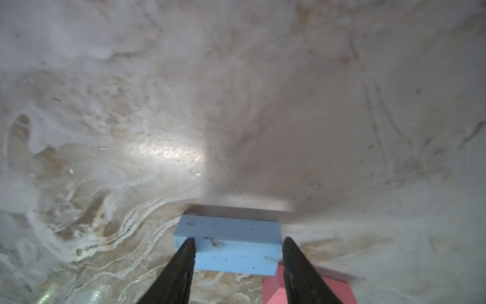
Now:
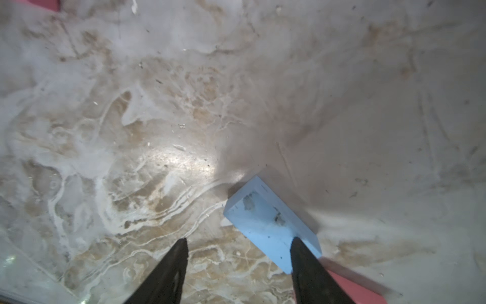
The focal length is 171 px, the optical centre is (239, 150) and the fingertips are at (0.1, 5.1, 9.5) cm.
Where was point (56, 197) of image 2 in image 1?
out of view
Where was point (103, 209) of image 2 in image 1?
[47, 241]
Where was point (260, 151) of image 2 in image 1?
[199, 166]
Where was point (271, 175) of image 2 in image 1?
[217, 189]
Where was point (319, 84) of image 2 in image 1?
[249, 85]
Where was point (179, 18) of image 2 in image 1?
[53, 16]
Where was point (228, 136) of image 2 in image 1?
[159, 154]
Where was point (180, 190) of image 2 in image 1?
[124, 214]
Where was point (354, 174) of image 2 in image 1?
[305, 179]
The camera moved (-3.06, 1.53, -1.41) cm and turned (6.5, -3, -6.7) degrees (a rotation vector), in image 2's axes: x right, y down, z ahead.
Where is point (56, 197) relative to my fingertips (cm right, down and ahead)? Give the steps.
Match in image 1: out of view, so can't triangulate
Depth ~ 14.4 cm
Right of the camera ~ -15.5 cm
Down from the camera ~ 3.8 cm
From the fingertips = (right, down, depth) - fingertips = (-15.5, 3.8, 14.4) - (0.1, 5.1, 9.5) = (-15.6, -1.3, 4.9) cm
Between the fingers? no
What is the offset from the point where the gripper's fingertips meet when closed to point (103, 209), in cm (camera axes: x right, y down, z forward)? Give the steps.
Match in image 1: (47, 241)
Lens distortion: small
Without the rotation = (47, 241) rotated by (-6.5, 3, 6.7) degrees = (45, 238)
Parallax in x = 45 - 103 = -58 px
Pixels from centre = 45 - 239 = -194 px
Depth = (focal length * move right - pixels from centre * move ahead) / parallax = (171 * (-3.06) - (-194) * (-1.41)) / (-58) = (-523.26 - 273.54) / (-58) = -796.8 / (-58) = 13.7 cm
Right of the camera ~ -10.9 cm
Down from the camera ~ 4.4 cm
From the fingertips = (right, down, depth) - fingertips = (-10.9, 4.4, 13.7) - (0.1, 5.1, 9.5) = (-11.0, -0.7, 4.2) cm
Between the fingers? no
